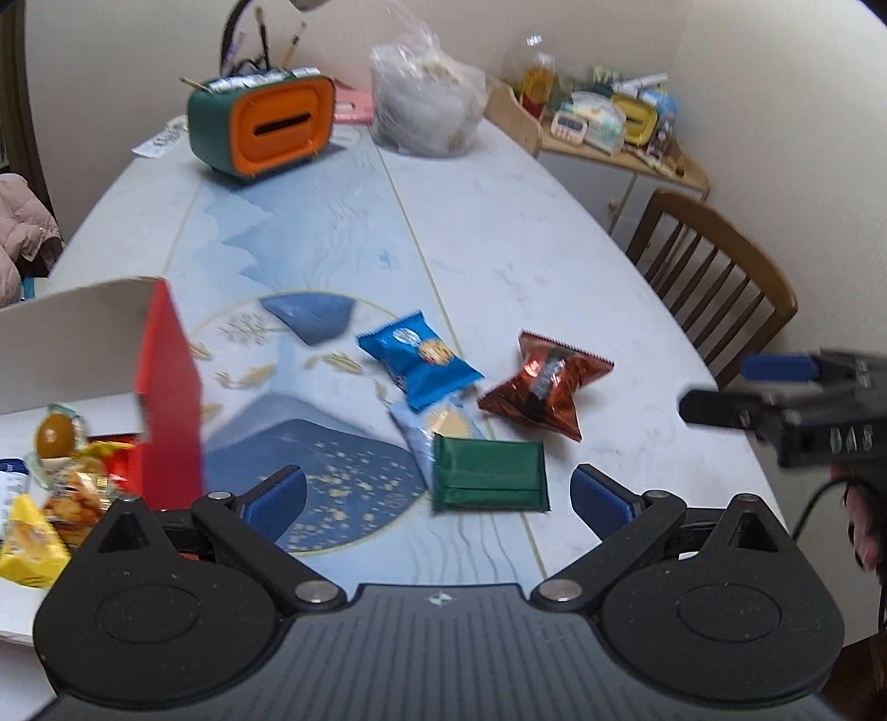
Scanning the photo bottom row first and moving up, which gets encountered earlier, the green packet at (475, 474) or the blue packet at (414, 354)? the green packet
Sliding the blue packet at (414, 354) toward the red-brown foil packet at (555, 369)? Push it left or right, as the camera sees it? right
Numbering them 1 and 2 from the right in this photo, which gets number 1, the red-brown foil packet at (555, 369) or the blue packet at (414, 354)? the red-brown foil packet
